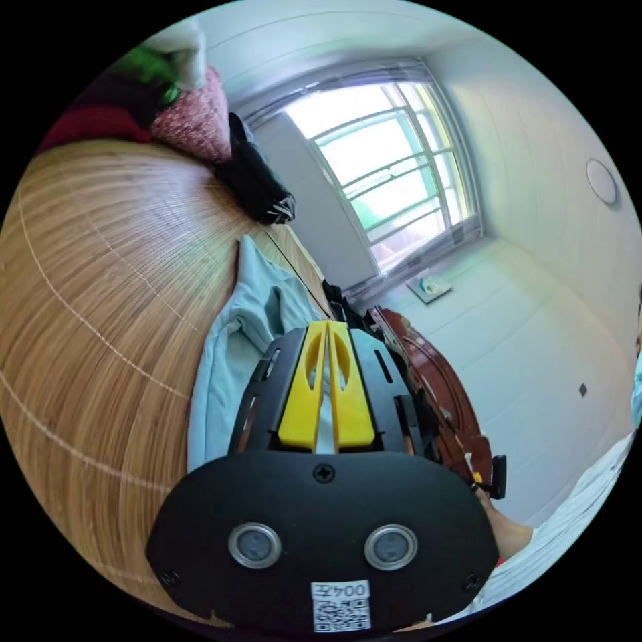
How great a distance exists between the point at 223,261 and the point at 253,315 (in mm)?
124

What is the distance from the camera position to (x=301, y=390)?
0.078 meters

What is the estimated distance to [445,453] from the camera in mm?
1007

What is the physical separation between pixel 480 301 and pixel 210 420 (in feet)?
8.045

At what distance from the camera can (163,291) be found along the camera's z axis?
5.30 inches

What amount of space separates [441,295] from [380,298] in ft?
2.785

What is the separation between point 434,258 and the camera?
2324mm

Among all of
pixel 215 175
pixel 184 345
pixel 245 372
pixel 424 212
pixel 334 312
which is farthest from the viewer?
pixel 424 212

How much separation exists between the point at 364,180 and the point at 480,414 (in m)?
2.668

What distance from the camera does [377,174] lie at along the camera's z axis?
1.729 metres

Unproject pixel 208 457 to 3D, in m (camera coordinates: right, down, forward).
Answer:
(-0.087, 0.096, 0.103)

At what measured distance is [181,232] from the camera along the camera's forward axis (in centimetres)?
18.6

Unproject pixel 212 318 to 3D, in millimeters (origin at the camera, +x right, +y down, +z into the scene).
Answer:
(-128, -10, 191)

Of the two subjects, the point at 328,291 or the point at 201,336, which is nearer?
the point at 201,336

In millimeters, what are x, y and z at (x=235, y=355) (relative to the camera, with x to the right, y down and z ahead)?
(-100, 31, 195)

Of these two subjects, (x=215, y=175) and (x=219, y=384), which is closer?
(x=219, y=384)

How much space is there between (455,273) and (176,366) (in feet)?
9.196

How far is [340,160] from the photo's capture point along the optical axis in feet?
5.208

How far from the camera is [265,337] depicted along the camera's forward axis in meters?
0.232

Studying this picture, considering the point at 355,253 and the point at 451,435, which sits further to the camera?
the point at 355,253

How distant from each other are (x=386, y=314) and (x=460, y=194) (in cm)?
216.6

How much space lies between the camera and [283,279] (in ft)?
1.480

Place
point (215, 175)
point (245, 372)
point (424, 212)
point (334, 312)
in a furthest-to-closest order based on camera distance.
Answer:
point (424, 212) → point (334, 312) → point (215, 175) → point (245, 372)
